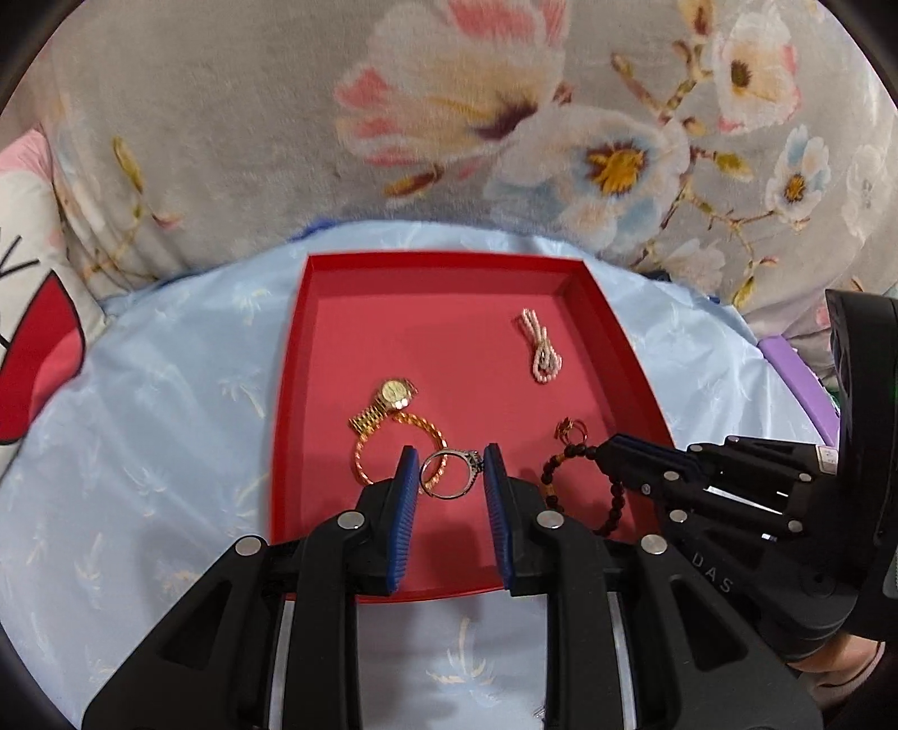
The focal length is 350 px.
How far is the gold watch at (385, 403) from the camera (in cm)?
23.3
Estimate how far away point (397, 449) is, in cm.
21.6
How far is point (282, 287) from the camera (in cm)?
28.8
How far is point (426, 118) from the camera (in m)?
0.226
